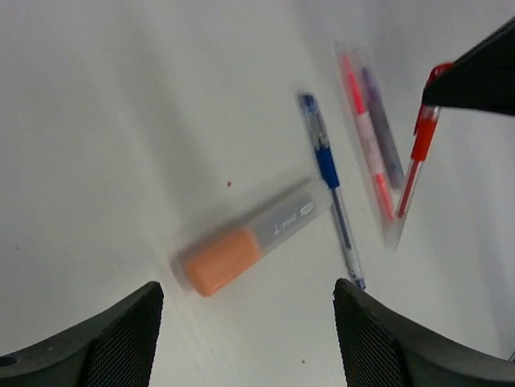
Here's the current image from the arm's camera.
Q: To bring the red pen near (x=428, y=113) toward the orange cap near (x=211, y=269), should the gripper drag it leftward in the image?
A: yes
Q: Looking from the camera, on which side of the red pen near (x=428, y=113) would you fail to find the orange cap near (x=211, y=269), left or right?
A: right
